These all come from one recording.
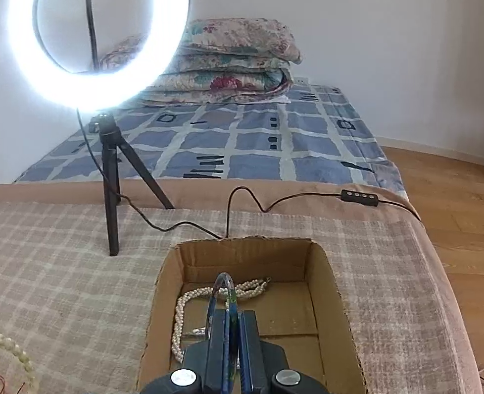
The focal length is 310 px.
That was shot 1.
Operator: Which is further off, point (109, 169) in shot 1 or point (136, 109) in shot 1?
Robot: I'd go with point (136, 109) in shot 1.
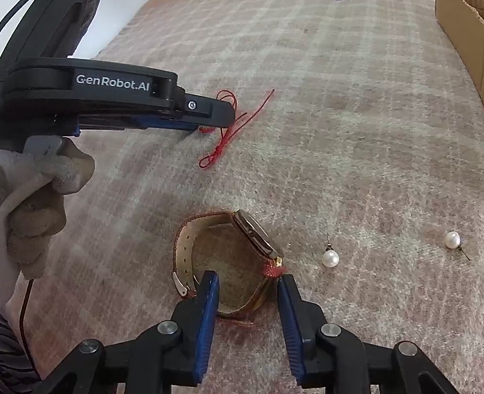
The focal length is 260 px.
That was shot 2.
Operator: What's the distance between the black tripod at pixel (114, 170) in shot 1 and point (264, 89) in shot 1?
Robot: It comes to 0.795 metres.
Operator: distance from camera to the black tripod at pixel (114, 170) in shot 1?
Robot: Close to 0.413 metres.
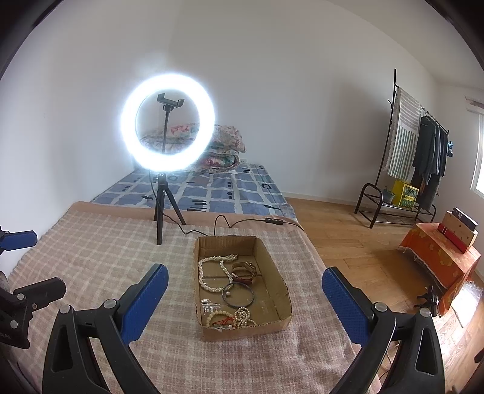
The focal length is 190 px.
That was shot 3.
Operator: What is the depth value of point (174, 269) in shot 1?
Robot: 0.330 metres or so.
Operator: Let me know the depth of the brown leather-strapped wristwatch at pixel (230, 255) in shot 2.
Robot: About 0.143 metres from the camera.
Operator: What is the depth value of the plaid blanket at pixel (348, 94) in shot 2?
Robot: Roughly 0.166 metres.
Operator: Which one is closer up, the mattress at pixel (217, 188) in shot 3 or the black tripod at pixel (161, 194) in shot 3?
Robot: Closer: the black tripod
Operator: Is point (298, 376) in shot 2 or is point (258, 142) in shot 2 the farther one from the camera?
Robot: I'd go with point (258, 142) in shot 2.
